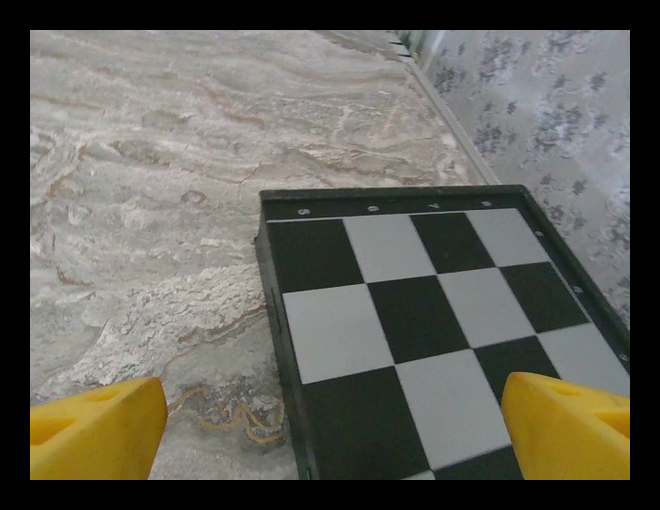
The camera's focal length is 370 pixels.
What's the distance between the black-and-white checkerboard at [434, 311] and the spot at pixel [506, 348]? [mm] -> Approx. 37 mm.
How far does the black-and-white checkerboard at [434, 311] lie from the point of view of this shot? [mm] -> Approx. 173 mm.
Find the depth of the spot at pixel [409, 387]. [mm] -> Approx. 148 mm.
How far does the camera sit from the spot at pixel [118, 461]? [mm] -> Approx. 76 mm.
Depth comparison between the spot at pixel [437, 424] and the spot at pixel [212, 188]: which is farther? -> The spot at pixel [212, 188].
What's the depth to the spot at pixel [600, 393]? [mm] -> Approx. 77 mm.
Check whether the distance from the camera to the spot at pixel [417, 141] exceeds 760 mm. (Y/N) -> N.
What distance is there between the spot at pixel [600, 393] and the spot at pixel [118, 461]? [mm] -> Approx. 103 mm.
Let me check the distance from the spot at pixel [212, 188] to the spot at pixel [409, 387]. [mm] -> Approx. 170 mm.
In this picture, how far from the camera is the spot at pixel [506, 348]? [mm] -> Approx. 170 mm.
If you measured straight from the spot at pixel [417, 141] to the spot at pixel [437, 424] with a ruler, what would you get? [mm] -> Approx. 251 mm.
